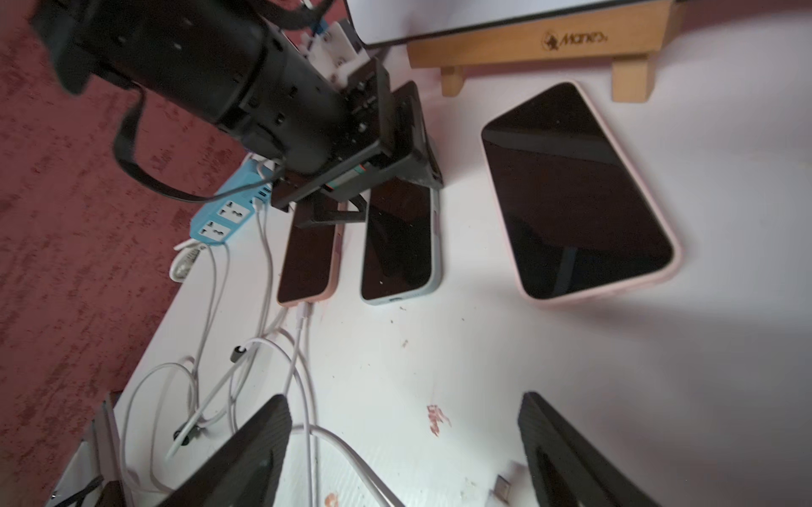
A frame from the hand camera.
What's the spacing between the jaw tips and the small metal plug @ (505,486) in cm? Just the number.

9.1

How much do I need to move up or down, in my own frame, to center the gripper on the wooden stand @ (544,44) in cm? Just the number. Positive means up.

11.5

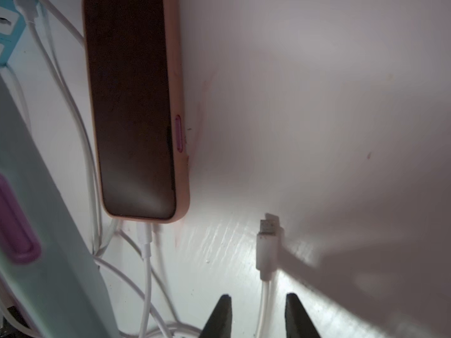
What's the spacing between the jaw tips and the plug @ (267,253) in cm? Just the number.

2.5

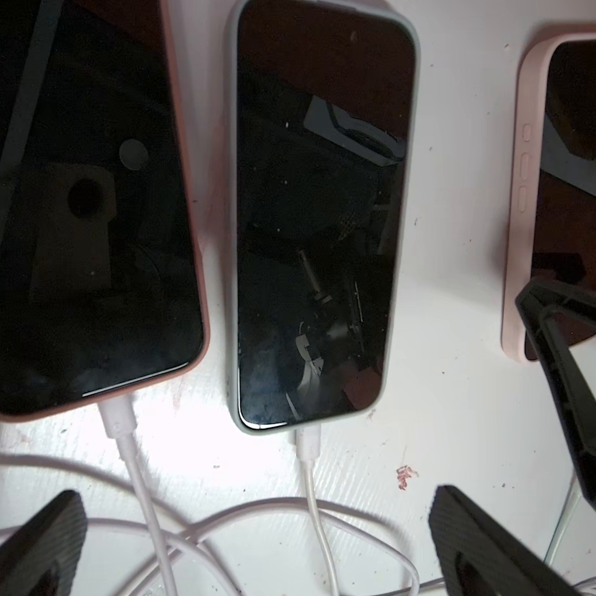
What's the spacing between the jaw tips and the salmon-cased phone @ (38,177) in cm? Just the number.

10.3

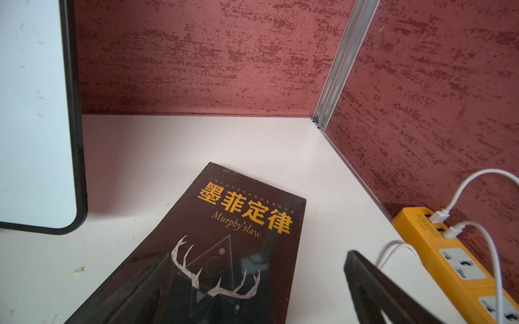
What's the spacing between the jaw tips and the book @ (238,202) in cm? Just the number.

13.9

